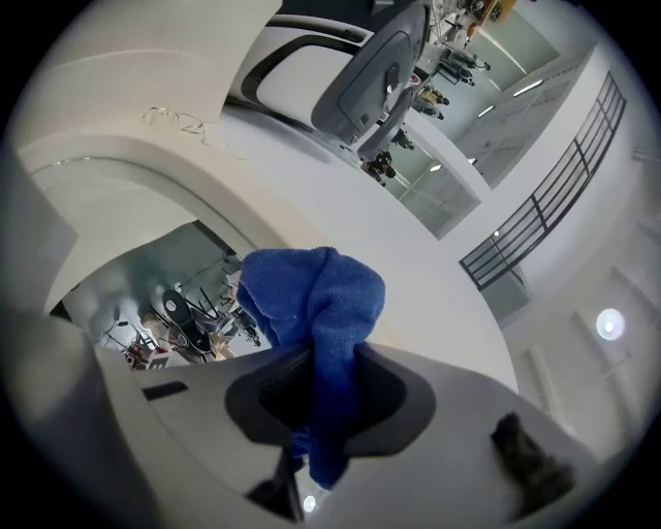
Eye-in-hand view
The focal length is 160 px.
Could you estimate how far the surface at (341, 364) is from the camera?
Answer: 0.085 m.
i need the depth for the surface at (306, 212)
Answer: 0.163 m.
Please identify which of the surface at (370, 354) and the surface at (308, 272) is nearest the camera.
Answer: The surface at (370, 354).
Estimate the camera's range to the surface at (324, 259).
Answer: 0.103 m.
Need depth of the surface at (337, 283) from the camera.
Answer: 0.098 m.
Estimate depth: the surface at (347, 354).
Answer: 0.087 m.
